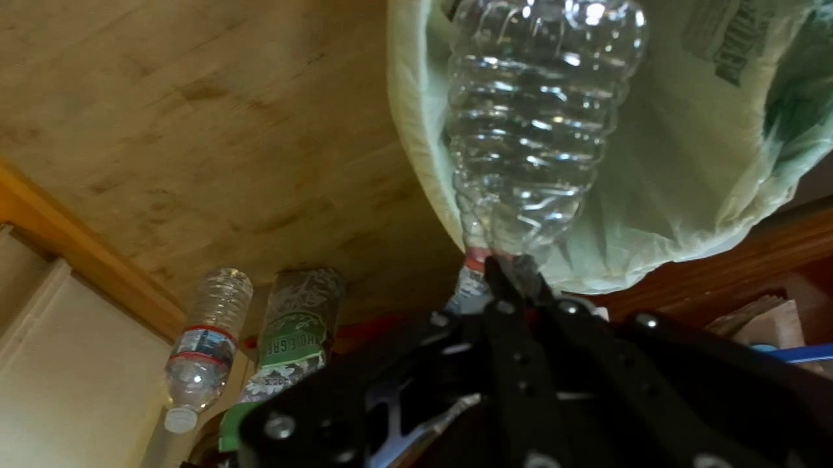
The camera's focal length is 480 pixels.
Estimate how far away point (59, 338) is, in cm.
166.3
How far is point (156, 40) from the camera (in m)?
0.418
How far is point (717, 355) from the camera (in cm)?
10.6
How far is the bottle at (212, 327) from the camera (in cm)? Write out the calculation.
Actual span ≈ 19.6 cm
Opposite edges: (173, 432), (235, 269)
Span in pixels = √((235 − 173)² + (432 − 269)²) = 174 px
Distance = focal length × actual span ÷ span in pixels = 480 × 19.6 ÷ 174 = 54.1 cm
